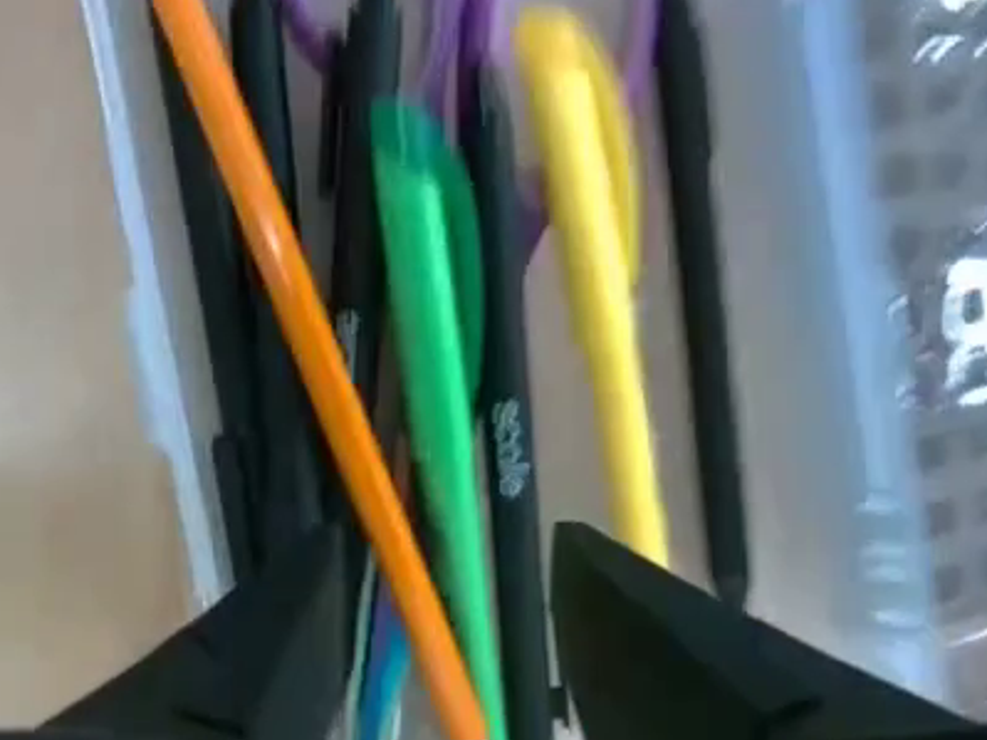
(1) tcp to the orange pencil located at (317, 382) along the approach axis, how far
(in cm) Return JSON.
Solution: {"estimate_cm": 2.8}
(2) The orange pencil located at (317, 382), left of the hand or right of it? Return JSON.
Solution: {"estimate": "left"}
